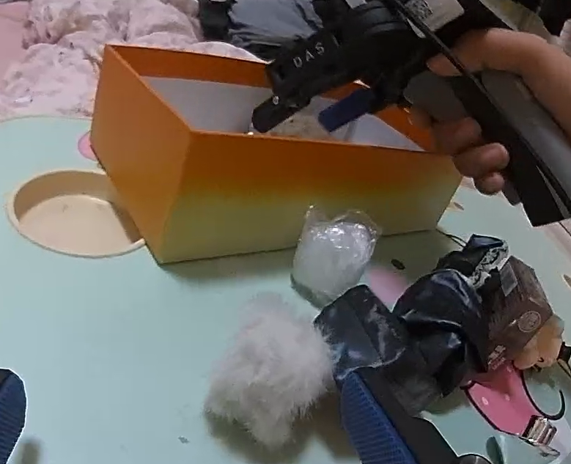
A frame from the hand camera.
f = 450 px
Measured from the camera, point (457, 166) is 9 in away.
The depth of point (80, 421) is 5 in.
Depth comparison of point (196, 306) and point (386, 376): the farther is point (196, 306).
